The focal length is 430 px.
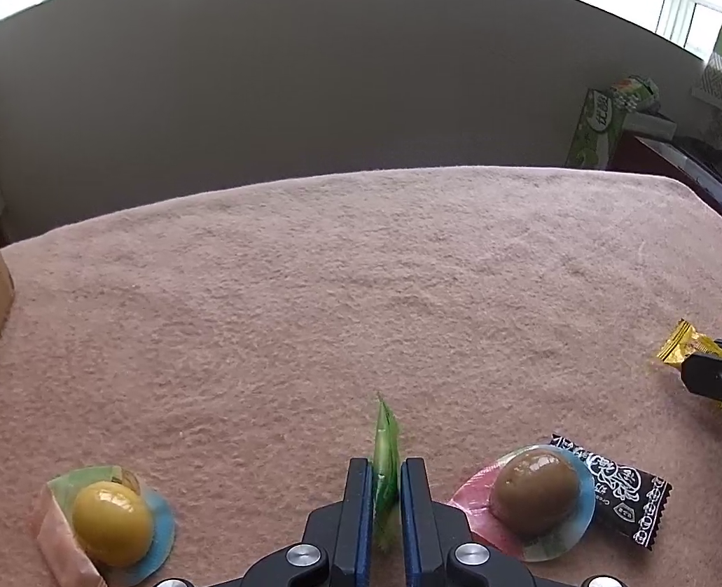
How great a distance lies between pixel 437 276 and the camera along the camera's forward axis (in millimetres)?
203

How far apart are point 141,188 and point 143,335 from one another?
0.560m

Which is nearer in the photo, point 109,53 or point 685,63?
point 109,53

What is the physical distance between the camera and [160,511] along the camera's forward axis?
0.361 ft

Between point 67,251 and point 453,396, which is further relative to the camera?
point 67,251

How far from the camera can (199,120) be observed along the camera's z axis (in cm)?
58.9

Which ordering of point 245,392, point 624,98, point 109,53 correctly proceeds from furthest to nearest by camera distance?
point 624,98 → point 109,53 → point 245,392

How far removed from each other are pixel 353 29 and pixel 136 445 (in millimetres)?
638

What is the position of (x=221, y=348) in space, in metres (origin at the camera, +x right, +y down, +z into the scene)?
(-0.055, 0.020, 0.163)

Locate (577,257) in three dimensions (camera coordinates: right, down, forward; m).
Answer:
(0.124, -0.024, 0.226)

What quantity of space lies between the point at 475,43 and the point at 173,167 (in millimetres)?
530

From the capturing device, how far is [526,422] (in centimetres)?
14.4

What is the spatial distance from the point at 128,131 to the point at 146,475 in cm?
60.8

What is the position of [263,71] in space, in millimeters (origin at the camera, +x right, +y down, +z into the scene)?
(-147, -337, 575)

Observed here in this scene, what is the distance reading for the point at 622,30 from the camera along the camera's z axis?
646 millimetres

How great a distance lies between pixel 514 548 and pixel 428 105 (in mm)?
714

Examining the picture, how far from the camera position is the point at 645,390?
15.7 centimetres

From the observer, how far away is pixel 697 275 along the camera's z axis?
233mm

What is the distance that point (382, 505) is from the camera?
107 mm

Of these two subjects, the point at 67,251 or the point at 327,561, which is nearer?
the point at 327,561

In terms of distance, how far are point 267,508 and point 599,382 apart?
0.459 ft

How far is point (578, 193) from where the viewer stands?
293 mm

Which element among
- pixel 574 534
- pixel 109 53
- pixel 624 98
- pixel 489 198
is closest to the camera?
pixel 574 534
